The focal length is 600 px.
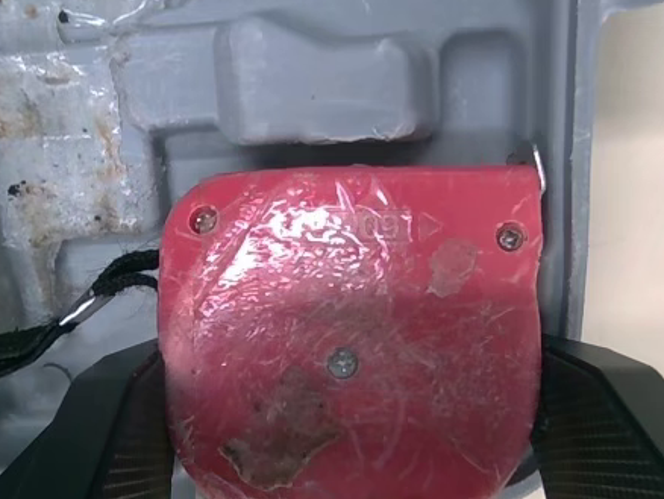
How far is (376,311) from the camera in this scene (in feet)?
0.287

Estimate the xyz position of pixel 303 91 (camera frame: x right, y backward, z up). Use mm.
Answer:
(-5, -97, 25)

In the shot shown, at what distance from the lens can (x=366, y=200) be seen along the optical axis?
0.292 feet

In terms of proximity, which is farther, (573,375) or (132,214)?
(132,214)

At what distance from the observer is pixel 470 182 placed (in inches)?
3.54

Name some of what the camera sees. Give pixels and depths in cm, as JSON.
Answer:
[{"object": "red tape measure", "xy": [347, 337], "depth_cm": 8.7}]

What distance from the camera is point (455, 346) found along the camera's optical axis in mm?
87

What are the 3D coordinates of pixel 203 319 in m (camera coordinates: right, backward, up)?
(-0.019, -0.087, -0.010)

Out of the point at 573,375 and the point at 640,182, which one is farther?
the point at 640,182

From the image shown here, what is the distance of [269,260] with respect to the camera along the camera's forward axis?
0.088 m

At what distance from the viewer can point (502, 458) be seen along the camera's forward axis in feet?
0.282

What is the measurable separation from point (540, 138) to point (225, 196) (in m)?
0.052

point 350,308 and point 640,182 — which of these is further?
point 640,182

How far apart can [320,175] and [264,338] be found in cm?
2.6

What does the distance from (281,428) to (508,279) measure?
4.0 cm

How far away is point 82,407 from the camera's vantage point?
74 millimetres

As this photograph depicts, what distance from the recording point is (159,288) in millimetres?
90
